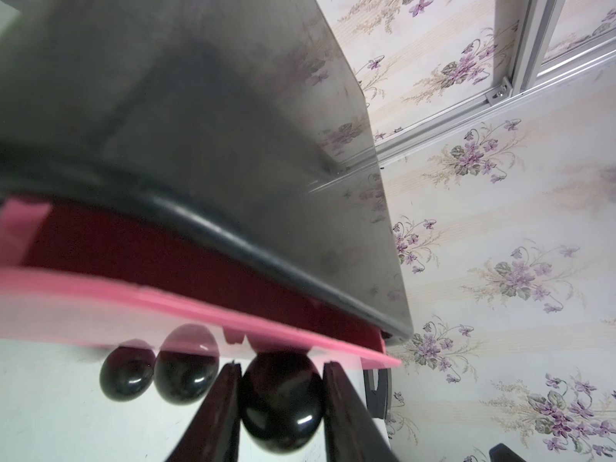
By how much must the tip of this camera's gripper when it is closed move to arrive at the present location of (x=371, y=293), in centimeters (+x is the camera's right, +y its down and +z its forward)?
(3.3, -2.6, 1.0)

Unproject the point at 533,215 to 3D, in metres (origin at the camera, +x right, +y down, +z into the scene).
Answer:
(0.417, -0.028, 0.521)

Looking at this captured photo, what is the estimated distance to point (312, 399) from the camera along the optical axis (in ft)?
0.28

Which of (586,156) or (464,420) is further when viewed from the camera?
(464,420)

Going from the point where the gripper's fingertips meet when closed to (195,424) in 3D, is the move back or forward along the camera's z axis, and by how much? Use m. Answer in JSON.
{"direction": "back", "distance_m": 0.032}

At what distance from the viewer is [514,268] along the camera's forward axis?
528 mm

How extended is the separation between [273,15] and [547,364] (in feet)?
2.16

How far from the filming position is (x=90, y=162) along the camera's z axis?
37mm

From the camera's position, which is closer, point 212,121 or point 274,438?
point 212,121

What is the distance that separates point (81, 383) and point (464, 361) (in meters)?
0.63

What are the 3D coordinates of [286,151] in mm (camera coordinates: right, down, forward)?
(-7, -23, 79)

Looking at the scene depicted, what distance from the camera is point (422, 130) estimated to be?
0.59 metres

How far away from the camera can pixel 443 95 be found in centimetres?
51.7

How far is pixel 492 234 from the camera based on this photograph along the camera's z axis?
1.796 ft

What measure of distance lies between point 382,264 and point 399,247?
0.53 meters

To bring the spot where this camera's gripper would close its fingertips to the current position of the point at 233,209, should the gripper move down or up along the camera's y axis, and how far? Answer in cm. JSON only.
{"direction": "up", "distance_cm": 5.4}

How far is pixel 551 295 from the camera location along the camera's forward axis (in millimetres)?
502

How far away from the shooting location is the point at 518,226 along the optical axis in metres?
0.53

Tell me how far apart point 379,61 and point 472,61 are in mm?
172

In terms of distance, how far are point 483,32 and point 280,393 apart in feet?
1.73

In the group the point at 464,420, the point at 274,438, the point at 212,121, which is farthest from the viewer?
the point at 464,420

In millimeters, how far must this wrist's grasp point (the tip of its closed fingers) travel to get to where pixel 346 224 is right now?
58

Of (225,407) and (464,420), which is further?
(464,420)

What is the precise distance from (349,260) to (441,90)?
53.3cm

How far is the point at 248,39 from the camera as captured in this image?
8.3 centimetres

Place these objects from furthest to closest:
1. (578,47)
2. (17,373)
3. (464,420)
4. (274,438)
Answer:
1. (464,420)
2. (578,47)
3. (17,373)
4. (274,438)

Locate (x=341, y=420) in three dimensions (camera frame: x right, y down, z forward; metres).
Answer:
(0.009, 0.048, 0.072)
